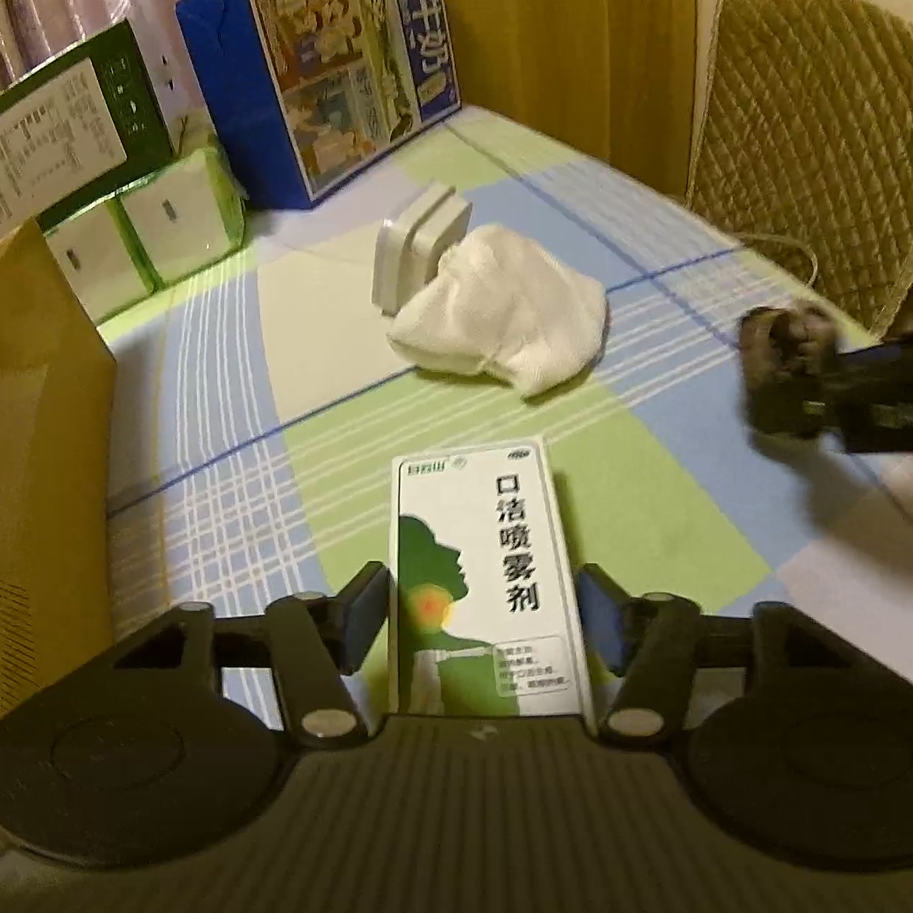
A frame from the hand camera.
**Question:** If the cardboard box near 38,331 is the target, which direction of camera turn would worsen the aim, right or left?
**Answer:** right

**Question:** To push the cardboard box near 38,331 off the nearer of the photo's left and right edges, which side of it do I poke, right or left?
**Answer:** right

